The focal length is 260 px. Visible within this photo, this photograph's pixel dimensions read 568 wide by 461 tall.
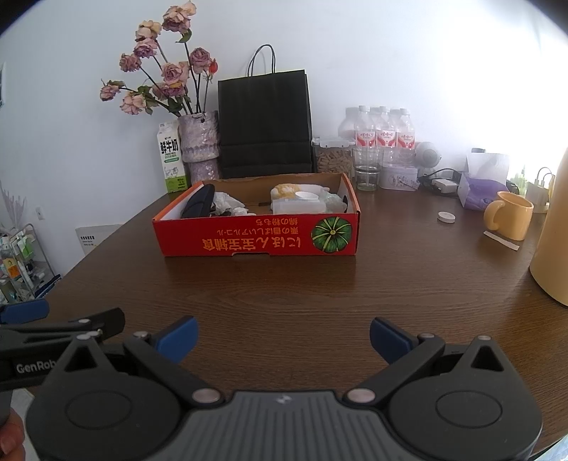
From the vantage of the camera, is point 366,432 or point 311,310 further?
point 311,310

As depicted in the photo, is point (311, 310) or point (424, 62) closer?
point (311, 310)

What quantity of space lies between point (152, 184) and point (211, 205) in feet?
2.017

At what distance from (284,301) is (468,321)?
0.770ft

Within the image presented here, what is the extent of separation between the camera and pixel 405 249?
0.403 metres

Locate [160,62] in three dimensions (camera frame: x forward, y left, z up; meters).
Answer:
(0.658, 0.433, 0.676)

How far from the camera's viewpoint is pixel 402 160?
696 millimetres

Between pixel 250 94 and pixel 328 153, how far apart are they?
0.895 feet

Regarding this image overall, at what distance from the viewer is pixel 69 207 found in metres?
1.042

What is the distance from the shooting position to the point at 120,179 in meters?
0.927

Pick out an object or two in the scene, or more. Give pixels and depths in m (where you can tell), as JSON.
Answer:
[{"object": "yellow jug", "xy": [554, 248]}, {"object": "tissue box", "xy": [479, 193], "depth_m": 0.510}, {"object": "small white lid", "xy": [446, 217], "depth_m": 0.481}, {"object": "red cardboard box", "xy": [256, 238], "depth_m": 0.394}, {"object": "yellow mug", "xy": [509, 215], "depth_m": 0.389}, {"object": "dark pouch", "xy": [199, 205], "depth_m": 0.443}]

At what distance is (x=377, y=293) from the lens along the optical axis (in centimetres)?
32.1

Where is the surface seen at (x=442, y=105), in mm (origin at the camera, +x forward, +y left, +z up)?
(619, -494, 475)

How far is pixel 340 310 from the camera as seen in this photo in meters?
0.301

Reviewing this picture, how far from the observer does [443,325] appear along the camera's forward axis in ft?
0.853

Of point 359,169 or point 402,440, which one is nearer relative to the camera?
point 402,440

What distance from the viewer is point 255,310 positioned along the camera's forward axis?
31.1cm

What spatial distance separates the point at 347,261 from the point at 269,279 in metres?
0.119
